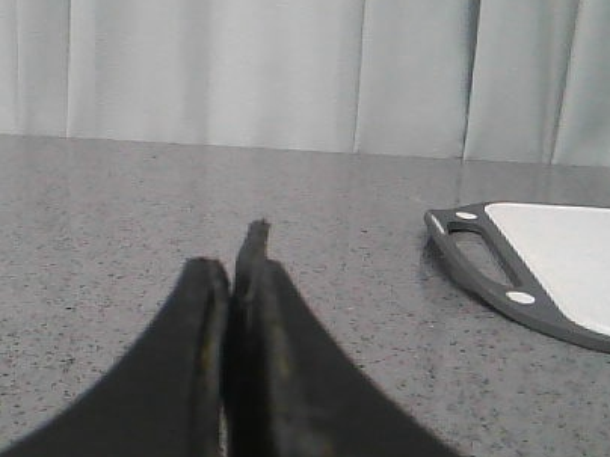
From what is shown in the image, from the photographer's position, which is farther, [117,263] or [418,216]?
[418,216]

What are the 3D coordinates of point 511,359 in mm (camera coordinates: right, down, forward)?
(102, 64, 391)

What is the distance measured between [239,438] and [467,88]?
717mm

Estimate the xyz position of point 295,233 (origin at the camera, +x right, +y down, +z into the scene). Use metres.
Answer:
(-0.007, 0.003, 0.548)

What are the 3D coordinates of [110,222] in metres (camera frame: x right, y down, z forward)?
(-0.144, -0.004, 0.545)

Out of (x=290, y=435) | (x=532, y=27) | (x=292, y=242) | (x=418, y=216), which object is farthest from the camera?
(x=532, y=27)

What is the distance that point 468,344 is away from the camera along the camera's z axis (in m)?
0.40

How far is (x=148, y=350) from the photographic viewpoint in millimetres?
90

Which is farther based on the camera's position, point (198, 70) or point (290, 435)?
point (198, 70)

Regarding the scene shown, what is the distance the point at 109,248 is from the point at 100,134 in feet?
1.09

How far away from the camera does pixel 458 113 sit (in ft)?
2.58

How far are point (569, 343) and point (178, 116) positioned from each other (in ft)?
1.63

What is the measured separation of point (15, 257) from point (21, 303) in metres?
0.07

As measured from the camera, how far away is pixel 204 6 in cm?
74.3

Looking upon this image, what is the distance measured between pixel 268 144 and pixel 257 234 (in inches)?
26.19

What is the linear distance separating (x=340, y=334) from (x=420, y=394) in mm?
63

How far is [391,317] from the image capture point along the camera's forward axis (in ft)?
1.40

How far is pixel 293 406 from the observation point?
0.08 meters

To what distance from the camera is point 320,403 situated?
8.0 centimetres

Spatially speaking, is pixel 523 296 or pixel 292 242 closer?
pixel 523 296

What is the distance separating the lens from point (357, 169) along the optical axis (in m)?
0.74

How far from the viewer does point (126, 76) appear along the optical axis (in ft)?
2.52

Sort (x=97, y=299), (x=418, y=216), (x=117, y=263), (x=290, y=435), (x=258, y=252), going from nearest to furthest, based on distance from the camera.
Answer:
(x=290, y=435) < (x=258, y=252) < (x=97, y=299) < (x=117, y=263) < (x=418, y=216)
